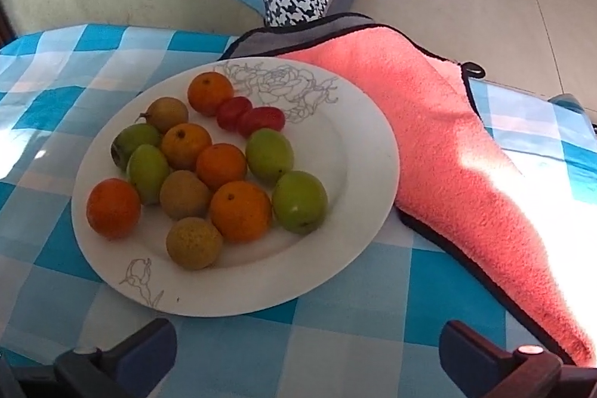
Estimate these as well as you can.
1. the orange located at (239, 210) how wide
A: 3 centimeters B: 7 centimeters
A
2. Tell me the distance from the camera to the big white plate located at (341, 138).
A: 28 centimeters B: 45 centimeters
A
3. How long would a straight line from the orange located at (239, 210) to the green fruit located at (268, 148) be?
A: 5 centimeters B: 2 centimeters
A
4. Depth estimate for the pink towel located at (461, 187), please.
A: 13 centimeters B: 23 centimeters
B
